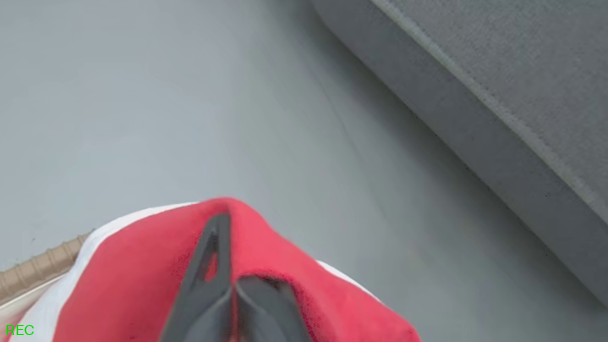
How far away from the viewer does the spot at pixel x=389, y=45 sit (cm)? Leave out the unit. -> 34.8
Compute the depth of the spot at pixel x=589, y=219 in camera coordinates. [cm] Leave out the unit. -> 30.6
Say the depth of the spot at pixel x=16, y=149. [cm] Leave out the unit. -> 31.7
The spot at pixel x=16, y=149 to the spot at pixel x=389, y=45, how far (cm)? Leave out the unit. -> 31.9
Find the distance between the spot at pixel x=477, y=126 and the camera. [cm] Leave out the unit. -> 33.2
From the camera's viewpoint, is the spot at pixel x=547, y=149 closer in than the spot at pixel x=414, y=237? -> Yes
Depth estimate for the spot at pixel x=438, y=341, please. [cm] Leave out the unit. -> 36.5
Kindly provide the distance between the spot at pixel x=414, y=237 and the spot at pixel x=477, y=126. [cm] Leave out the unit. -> 13.0
